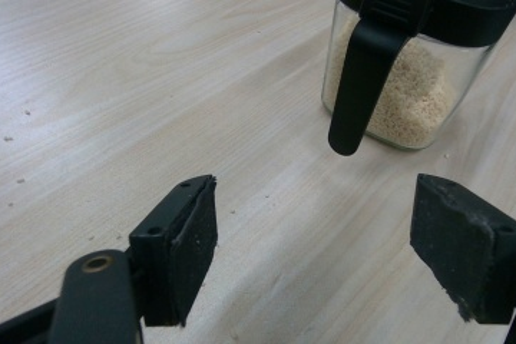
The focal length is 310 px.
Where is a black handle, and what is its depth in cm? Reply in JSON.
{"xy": [393, 17], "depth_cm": 11.0}
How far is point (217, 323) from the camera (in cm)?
12.0
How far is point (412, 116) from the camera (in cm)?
15.5
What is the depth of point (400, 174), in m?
0.167
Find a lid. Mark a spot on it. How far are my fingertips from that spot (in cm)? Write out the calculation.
Where the fingertips would meet: at (317, 192), depth ~ 11.4 cm
Lid: at (466, 23), depth ~ 11.2 cm
Ahead = object depth - fingertip depth = 11.2 - 11.4 = -0.2 cm
Right of the fingertips ~ 5.4 cm
Down from the fingertips ~ -6.2 cm
Total distance = sqrt(ahead**2 + right**2 + down**2) = sqrt((-0.2)**2 + 5.4**2 + (-6.2)**2) = 8.2 cm
